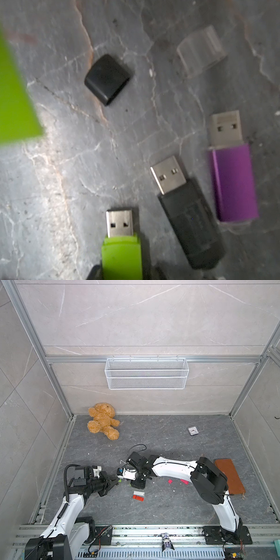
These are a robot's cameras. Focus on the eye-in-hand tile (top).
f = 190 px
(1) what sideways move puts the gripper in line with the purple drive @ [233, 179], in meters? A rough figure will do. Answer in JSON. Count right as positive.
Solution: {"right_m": 0.05}
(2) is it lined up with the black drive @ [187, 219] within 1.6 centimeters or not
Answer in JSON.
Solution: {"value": false}
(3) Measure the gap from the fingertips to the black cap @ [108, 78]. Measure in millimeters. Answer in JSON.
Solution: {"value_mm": 87}
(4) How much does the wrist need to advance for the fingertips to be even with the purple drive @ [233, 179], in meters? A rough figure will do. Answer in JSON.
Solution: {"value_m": 0.01}
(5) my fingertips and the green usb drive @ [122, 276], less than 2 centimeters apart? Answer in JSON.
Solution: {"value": true}
